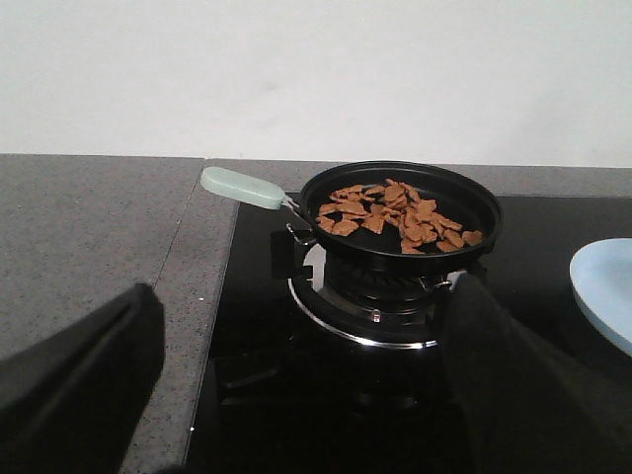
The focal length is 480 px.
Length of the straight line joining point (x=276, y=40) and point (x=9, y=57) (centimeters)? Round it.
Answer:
Approx. 33 cm.
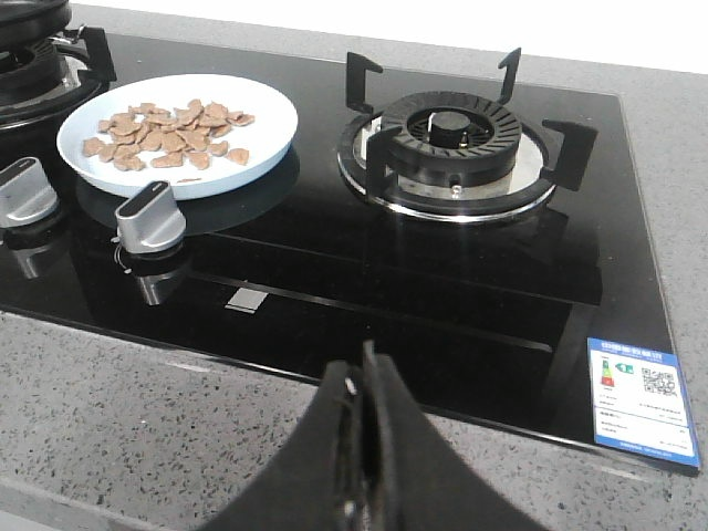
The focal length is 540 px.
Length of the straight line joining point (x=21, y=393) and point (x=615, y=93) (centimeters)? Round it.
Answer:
Approx. 57 cm.
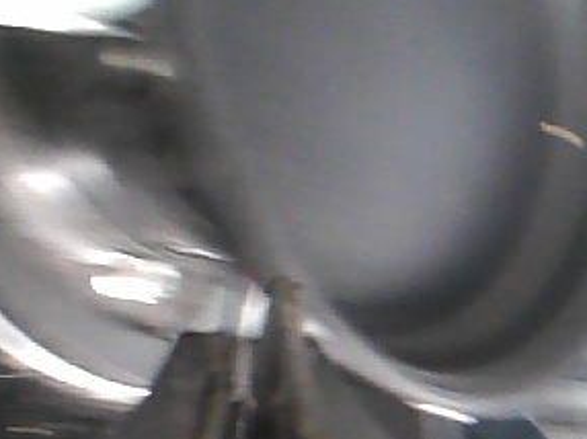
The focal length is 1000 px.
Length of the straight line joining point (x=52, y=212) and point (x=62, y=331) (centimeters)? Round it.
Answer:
Approx. 3 cm.
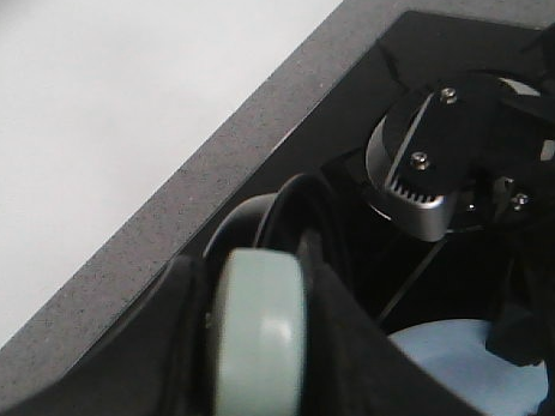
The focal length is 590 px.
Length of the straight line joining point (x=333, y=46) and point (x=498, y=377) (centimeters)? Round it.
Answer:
Approx. 46 cm.
